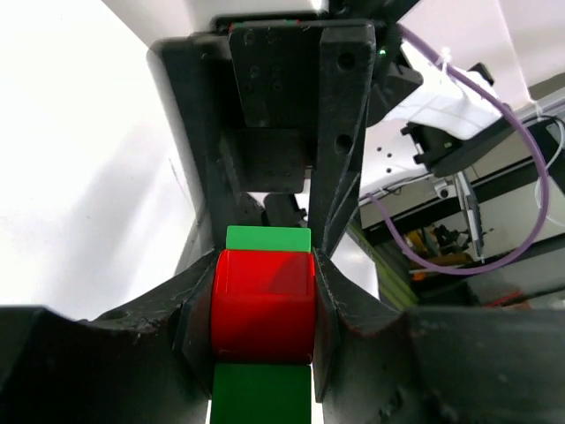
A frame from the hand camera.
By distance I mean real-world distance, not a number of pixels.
Q: What distance is there between the spot at pixel x=454, y=164 and the spot at pixel x=116, y=250?
A: Straight line: 456 millimetres.
Q: Find which of the spot at pixel x=274, y=157 and the spot at pixel x=104, y=304 lies farther from the camera.
A: The spot at pixel x=104, y=304 is more distant.
Q: Where along the depth axis is the spot at pixel x=454, y=164, counting from the camera?
A: Approximately 462 millimetres.
Q: Work out how far the spot at pixel x=116, y=250 is from the camera's viewpoint.
A: I'd say 440 millimetres.
Q: Can you tell how far the spot at pixel x=30, y=169 is from the camera?
A: Looks like 396 millimetres.
